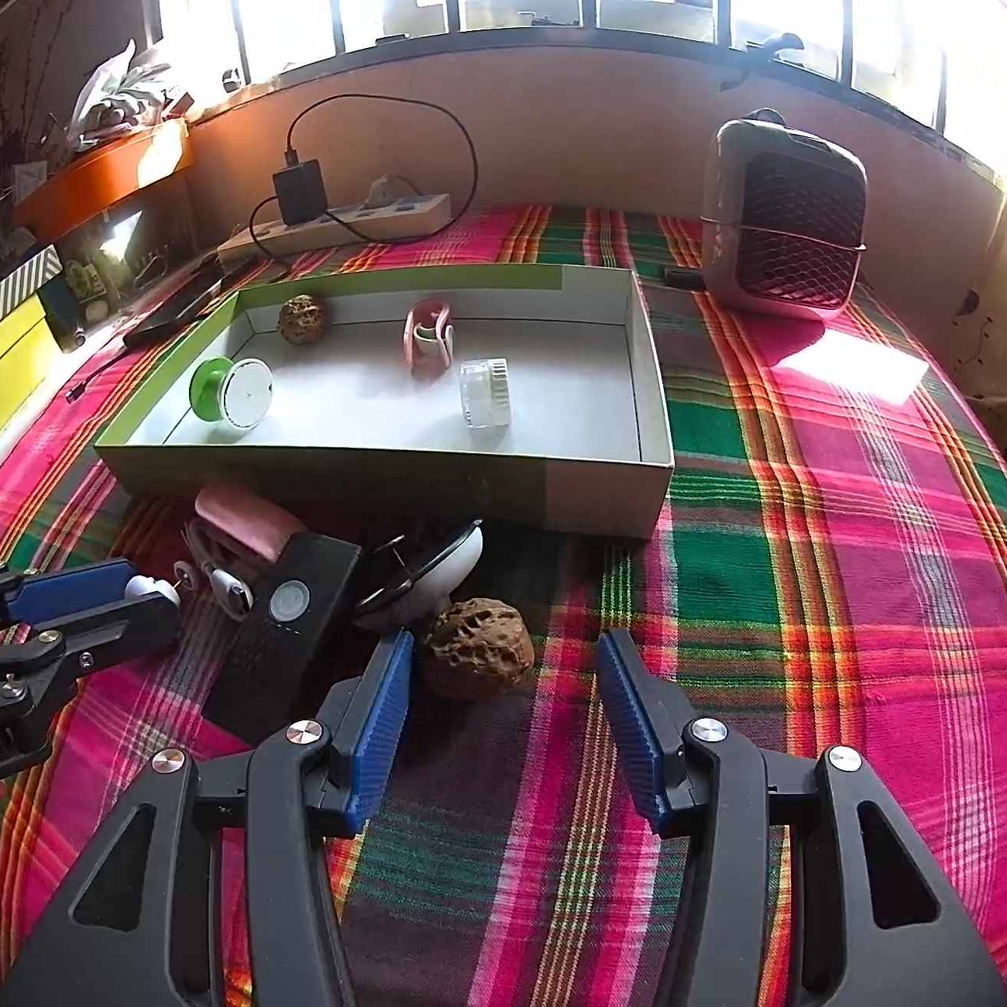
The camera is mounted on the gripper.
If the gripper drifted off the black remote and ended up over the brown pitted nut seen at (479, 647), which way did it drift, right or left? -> right
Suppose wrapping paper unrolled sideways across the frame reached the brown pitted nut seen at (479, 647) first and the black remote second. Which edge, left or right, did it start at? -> right
